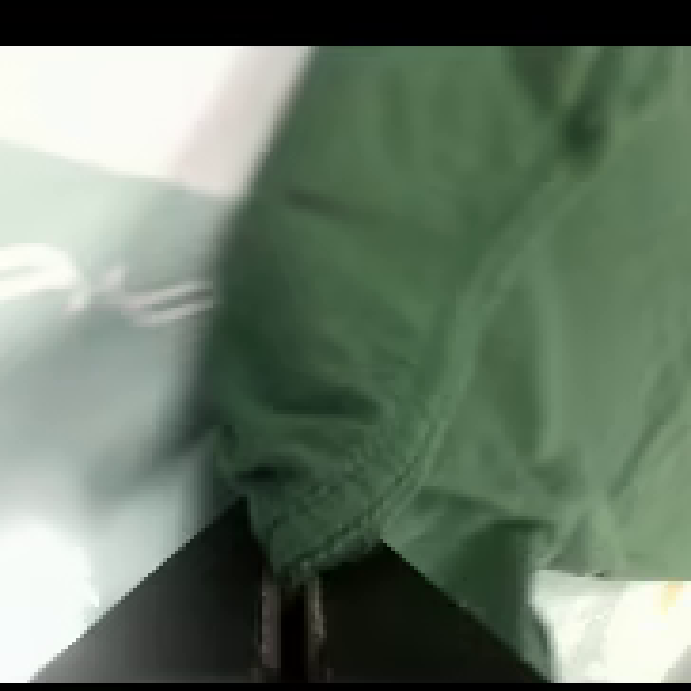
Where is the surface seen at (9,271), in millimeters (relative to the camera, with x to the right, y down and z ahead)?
(-52, -12, 140)

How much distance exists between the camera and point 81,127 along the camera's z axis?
141 millimetres

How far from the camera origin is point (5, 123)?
0.132 meters

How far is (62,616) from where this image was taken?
6.69 inches

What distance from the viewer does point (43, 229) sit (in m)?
0.142

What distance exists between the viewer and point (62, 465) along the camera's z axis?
15.9 cm

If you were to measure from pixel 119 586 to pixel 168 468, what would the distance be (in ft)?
0.085

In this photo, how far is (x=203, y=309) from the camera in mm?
172

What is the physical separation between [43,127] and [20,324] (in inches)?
1.23

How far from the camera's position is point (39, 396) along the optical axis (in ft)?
0.495

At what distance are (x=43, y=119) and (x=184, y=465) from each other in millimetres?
74

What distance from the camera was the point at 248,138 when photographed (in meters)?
0.167

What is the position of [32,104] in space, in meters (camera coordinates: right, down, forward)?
(-0.046, -0.036, 0.134)

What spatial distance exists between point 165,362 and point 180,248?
0.022 meters

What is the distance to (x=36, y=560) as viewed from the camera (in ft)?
0.529

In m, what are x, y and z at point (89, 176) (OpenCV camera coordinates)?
(-0.041, -0.027, 0.145)

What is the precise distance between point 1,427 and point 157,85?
0.201 ft
